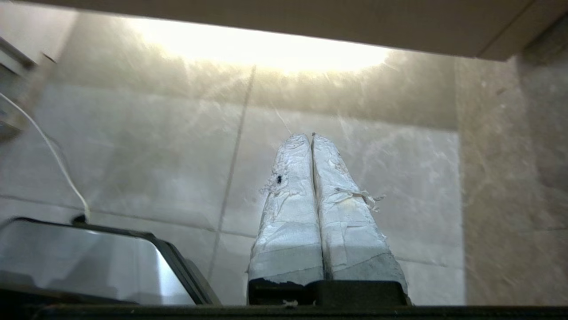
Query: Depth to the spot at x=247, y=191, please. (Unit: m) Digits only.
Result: 0.660
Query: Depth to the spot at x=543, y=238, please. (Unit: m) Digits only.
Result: 0.444
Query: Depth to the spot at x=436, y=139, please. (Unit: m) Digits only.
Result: 0.713
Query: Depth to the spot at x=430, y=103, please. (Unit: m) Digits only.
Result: 0.748
